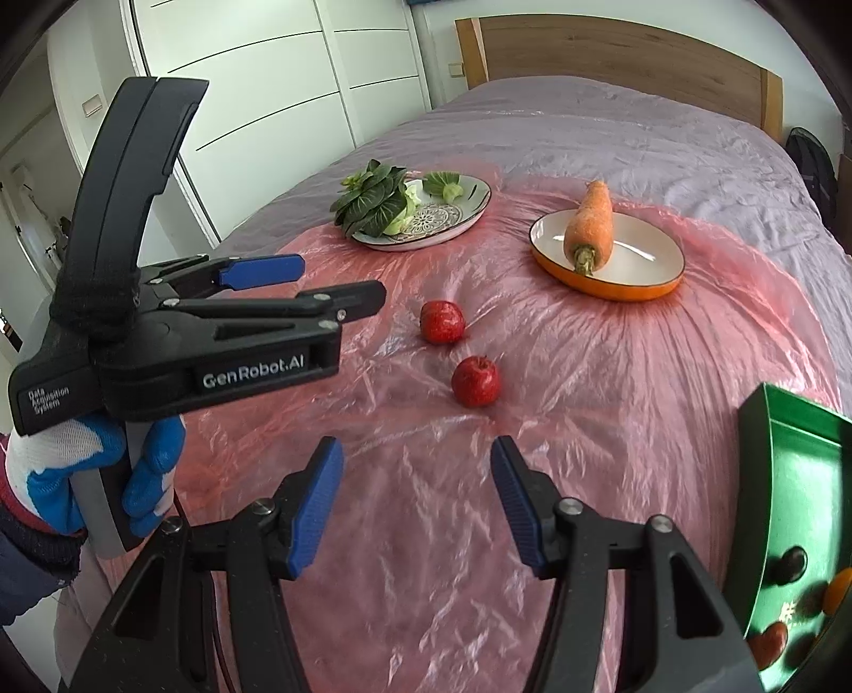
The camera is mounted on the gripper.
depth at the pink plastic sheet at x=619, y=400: 7 inches.
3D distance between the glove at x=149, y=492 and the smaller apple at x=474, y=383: 8 inches.
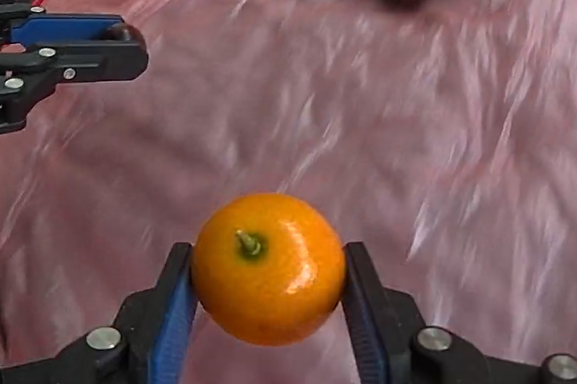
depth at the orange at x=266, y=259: 4 inches.
